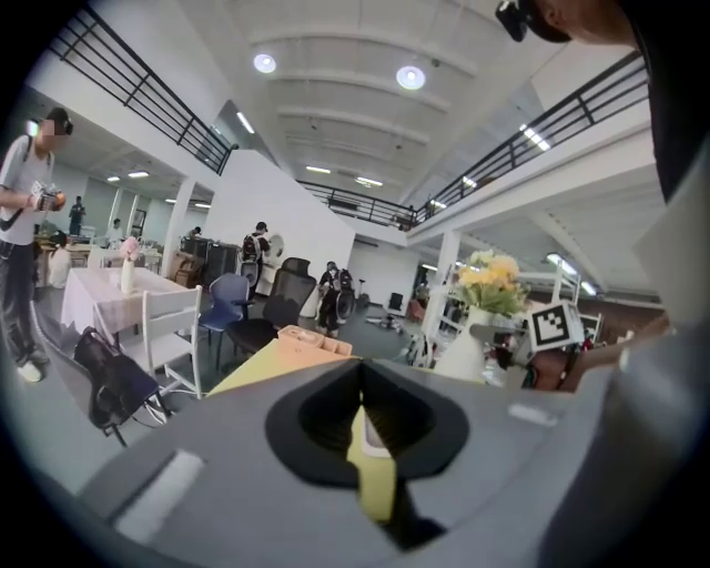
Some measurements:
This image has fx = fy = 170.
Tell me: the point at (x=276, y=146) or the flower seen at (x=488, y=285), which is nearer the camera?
The flower seen at (x=488, y=285)

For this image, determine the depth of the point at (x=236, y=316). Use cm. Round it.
145 cm

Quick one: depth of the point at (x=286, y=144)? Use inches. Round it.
203 in

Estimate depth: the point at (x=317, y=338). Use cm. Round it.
72 cm

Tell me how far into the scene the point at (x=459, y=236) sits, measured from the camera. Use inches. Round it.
115 in

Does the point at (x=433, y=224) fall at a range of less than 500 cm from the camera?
Yes

